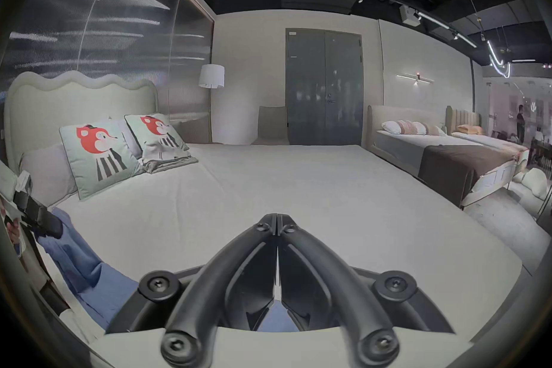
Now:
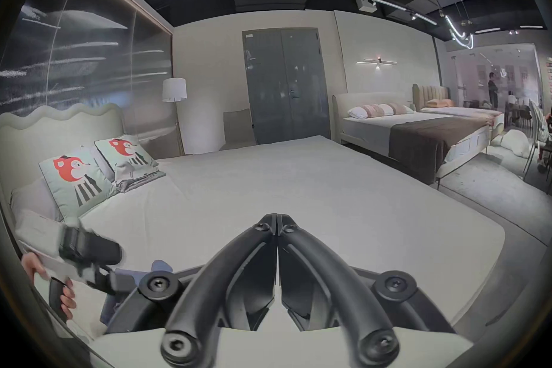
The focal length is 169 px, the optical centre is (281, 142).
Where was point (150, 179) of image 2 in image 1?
[181, 163]
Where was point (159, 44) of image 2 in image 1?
[200, 30]
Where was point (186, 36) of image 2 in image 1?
[229, 25]
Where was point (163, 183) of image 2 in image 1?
[194, 169]
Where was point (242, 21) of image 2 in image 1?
[287, 18]
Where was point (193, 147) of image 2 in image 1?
[224, 136]
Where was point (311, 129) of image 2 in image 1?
[344, 137]
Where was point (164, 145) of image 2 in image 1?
[193, 130]
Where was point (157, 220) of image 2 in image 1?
[191, 212]
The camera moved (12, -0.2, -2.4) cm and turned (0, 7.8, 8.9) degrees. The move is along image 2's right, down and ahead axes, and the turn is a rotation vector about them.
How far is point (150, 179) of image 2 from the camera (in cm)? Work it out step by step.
In image 1: (181, 163)
Lens distortion: too large to triangulate
Depth by eye ≈ 79.7 cm
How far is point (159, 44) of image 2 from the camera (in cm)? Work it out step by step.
In image 1: (200, 30)
Lens distortion: too large to triangulate
Depth by eye ≈ 202.7 cm
